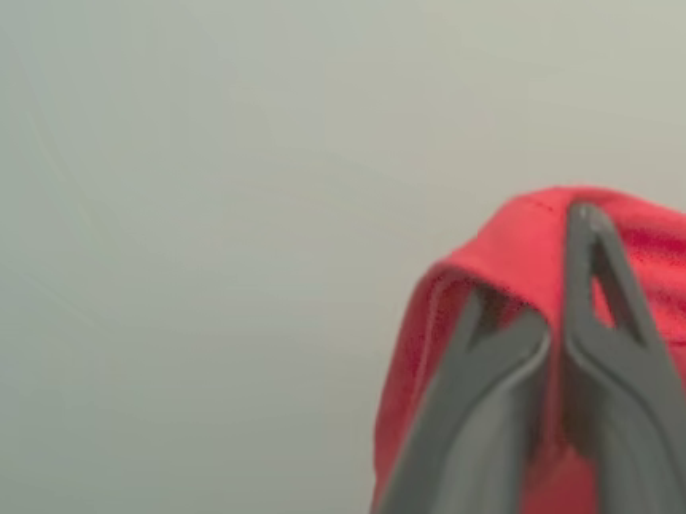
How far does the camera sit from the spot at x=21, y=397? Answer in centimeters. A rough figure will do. 51
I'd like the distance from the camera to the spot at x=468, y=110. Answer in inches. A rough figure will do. 16
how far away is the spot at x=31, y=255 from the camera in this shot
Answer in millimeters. 471
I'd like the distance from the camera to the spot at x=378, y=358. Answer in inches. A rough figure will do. 19
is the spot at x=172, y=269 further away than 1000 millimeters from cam no
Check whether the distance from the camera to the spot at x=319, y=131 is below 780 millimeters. yes
